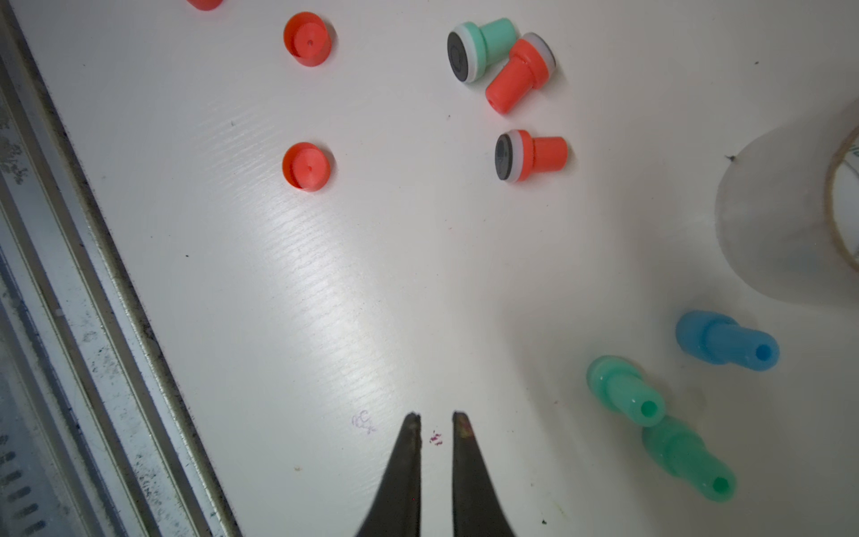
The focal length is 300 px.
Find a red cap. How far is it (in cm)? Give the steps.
Position in the image: (305, 32)
Edges: (286, 47), (327, 31)
Size in the image = √((327 − 286)² + (47 − 31)²) = 44 px
Physical size ≈ 2.7 cm
Depth = focal length × physical size ÷ size in the image = 300 × 2.7 ÷ 44 = 18.4 cm
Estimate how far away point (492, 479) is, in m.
0.192
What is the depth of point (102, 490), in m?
0.189
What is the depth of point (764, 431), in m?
0.189
